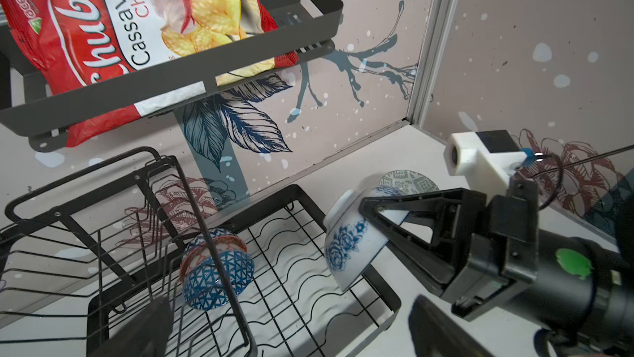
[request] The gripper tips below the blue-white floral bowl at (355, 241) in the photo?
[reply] yes
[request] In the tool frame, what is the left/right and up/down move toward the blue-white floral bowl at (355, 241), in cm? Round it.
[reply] 6 cm to the right, then 6 cm down
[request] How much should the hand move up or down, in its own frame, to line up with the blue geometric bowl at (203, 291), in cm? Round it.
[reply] 24 cm down
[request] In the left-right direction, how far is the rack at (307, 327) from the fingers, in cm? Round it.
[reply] 3 cm to the right
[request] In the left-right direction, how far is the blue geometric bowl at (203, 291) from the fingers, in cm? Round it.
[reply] 13 cm to the left
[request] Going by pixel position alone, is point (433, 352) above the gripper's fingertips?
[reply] no
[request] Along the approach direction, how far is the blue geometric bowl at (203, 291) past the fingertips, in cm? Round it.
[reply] 20 cm
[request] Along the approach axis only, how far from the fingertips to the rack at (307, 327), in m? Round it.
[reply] 0.18 m
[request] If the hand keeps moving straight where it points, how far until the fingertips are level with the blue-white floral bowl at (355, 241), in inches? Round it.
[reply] 4 in
